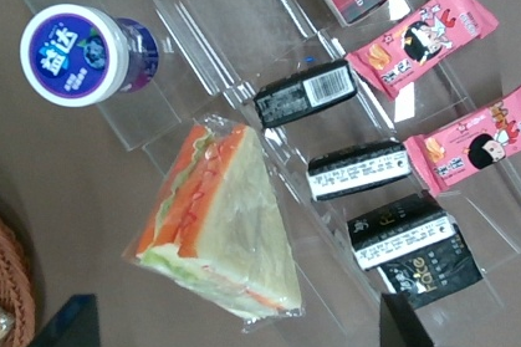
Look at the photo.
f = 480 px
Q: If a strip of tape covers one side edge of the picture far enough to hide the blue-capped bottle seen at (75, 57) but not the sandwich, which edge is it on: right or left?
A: left
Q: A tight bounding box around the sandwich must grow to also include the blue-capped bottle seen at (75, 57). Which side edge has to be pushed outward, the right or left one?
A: left
